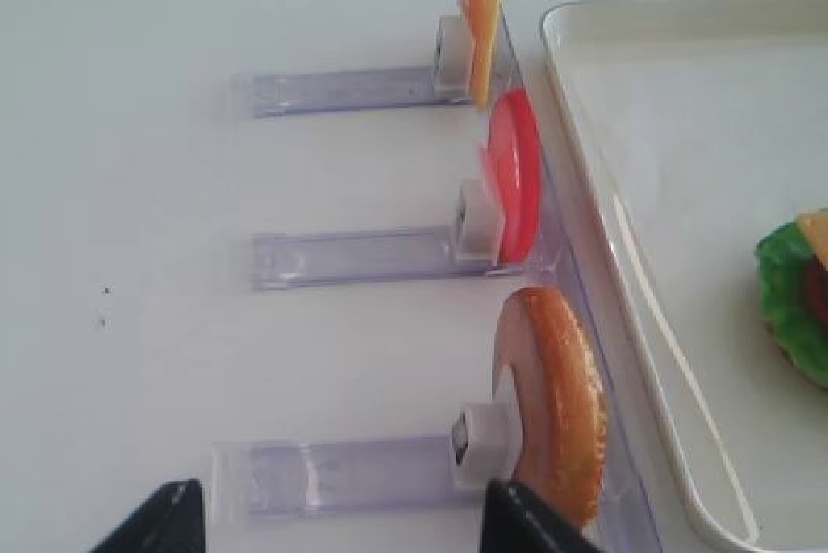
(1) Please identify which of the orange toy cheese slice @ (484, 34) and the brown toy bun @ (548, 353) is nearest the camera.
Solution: The brown toy bun.
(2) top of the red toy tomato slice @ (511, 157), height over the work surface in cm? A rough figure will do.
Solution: Approximately 8 cm.
